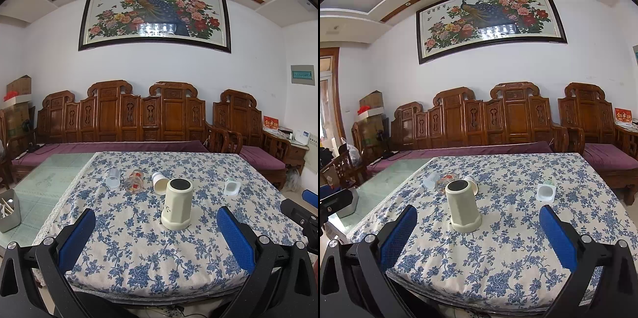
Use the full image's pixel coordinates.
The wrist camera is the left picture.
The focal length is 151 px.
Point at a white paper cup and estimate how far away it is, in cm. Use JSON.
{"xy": [160, 183], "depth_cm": 55.4}
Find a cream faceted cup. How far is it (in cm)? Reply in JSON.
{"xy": [177, 205], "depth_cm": 37.5}
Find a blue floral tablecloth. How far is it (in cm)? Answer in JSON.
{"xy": [147, 245], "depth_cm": 36.1}
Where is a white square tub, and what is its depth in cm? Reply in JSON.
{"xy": [231, 186], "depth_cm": 55.2}
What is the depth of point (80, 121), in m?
1.534
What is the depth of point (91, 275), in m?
0.259
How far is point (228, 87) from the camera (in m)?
1.462
